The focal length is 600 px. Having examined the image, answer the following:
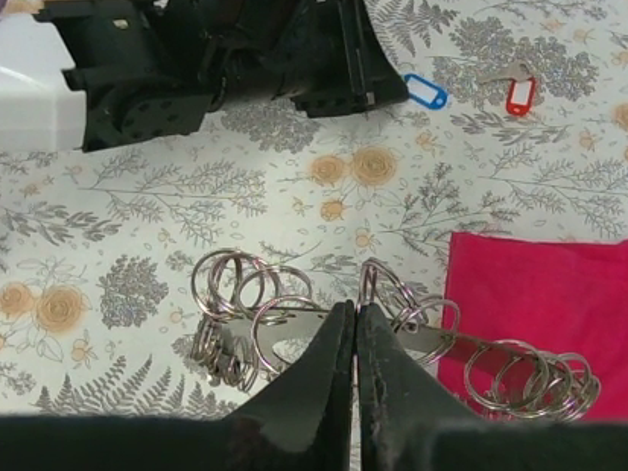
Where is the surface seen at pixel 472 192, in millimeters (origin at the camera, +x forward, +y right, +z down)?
(508, 138, -38)

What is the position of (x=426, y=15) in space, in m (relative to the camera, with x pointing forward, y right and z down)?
(0.581, 0.112, -0.217)

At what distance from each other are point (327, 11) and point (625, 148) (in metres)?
0.291

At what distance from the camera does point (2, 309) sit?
0.508 meters

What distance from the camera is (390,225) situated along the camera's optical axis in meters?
0.504

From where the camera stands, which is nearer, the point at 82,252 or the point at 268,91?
the point at 268,91

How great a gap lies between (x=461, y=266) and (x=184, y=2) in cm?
27.6

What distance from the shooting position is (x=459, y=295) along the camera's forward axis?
1.504 ft

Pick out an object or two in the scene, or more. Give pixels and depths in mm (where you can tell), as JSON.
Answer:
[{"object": "keyring", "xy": [251, 309]}, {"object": "red cloth", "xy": [615, 315], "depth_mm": 440}]

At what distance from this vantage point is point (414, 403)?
0.275 ft

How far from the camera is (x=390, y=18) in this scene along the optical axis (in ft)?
1.913

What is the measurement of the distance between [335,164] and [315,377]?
0.442m

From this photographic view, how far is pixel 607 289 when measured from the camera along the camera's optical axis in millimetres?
449

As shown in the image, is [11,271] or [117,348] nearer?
[117,348]

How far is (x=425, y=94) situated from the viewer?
546 mm

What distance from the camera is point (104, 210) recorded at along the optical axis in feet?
1.749

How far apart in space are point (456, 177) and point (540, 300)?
0.435 feet

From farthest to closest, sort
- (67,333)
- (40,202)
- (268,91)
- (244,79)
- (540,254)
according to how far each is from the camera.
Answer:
(40,202)
(67,333)
(540,254)
(268,91)
(244,79)
